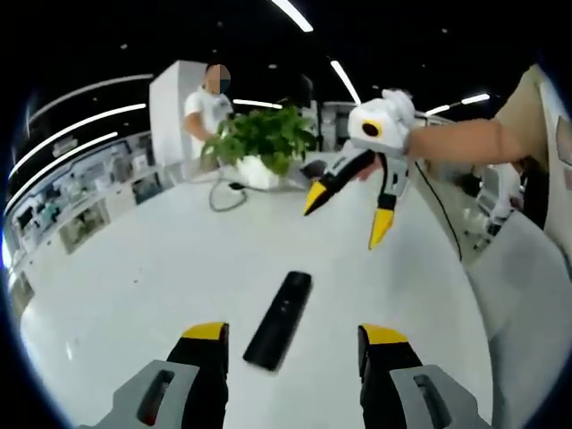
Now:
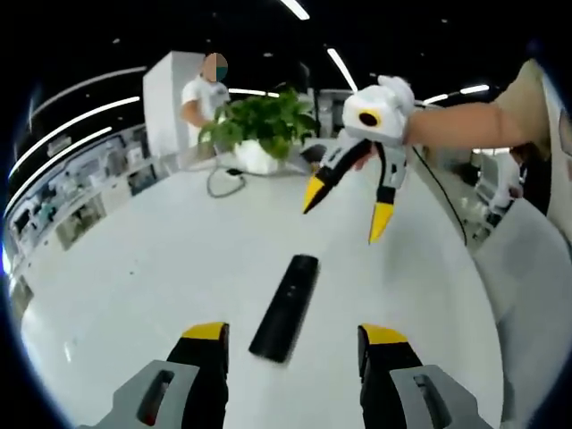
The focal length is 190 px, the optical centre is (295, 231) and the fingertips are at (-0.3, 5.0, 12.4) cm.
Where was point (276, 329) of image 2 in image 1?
[270, 339]
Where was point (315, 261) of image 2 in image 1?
[308, 278]
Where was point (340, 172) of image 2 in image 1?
[343, 179]
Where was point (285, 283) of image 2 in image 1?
[279, 298]
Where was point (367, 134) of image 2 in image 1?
[371, 145]
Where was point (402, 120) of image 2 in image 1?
[403, 131]
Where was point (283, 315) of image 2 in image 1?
[277, 327]
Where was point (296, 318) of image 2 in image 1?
[289, 329]
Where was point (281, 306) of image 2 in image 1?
[274, 319]
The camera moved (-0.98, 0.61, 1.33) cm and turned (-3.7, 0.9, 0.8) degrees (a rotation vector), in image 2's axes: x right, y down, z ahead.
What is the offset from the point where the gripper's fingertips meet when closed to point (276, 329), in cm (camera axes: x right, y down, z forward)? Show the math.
Match in image 1: (270, 339)
Lens distortion: too large to triangulate
Estimated depth ~ 17.4 cm
Right of the camera ~ -1.9 cm
Down from the camera ~ 9.9 cm
Offset = (right, down, depth) - fingertips = (-1.9, 9.9, 17.4) - (-0.3, 5.0, 12.4) = (-1.6, 4.9, 5.0) cm
Would the fingertips close on that exact spot? no
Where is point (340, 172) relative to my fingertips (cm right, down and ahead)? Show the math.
Match in image 1: (343, 179)
Lens distortion: small
With the camera's turn undone = (343, 179) rotated by (3.7, -0.9, -0.8) degrees = (340, 165)
Parallax in y = 165 - 172 = -7 px, too small to triangulate
Estimated depth ~ 23.3 cm
Right of the camera ~ 5.8 cm
Down from the camera ~ -7.7 cm
Offset = (right, down, depth) - fingertips = (5.8, -7.7, 23.3) - (-0.3, 5.0, 12.4) = (6.1, -12.7, 10.9) cm
Would the fingertips close on that exact spot? no
